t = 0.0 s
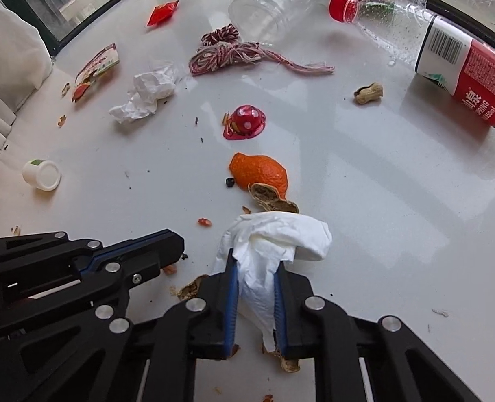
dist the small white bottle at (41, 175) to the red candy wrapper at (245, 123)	215 millimetres
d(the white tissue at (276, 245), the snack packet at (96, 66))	351 millimetres
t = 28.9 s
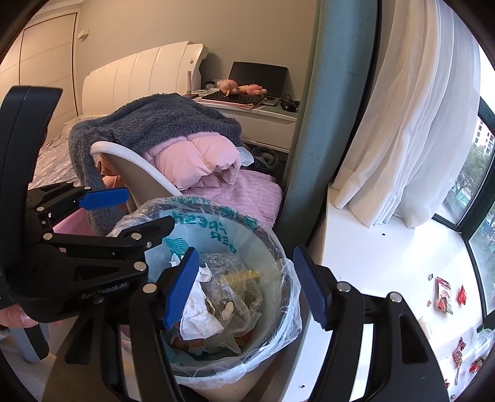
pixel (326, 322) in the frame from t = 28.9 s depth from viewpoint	66 millimetres
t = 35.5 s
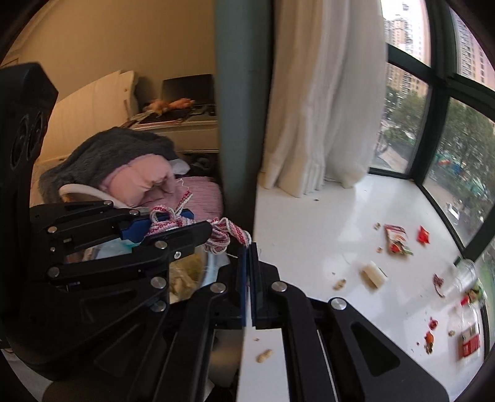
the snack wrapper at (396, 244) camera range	385 millimetres
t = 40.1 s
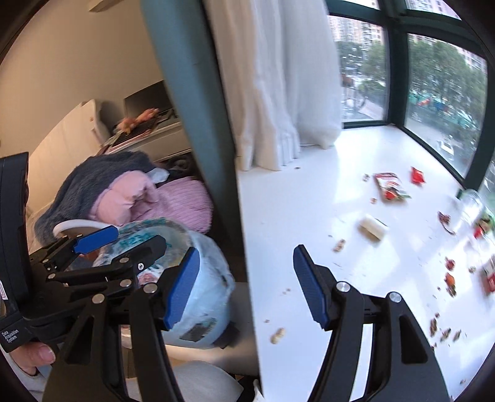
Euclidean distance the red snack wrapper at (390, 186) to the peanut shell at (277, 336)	452 millimetres
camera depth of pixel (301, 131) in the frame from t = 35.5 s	453 millimetres
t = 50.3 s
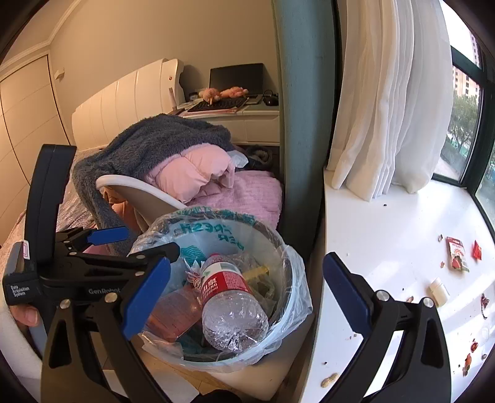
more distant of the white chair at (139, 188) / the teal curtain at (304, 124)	the teal curtain
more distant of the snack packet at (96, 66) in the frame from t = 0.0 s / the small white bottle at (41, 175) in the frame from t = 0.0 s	the snack packet
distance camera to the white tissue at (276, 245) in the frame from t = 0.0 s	105 millimetres
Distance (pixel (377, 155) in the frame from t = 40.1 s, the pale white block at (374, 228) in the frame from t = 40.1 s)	343 millimetres
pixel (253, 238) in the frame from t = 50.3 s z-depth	318 millimetres
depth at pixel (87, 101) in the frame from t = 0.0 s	260 millimetres
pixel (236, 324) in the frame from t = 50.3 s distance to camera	148 millimetres
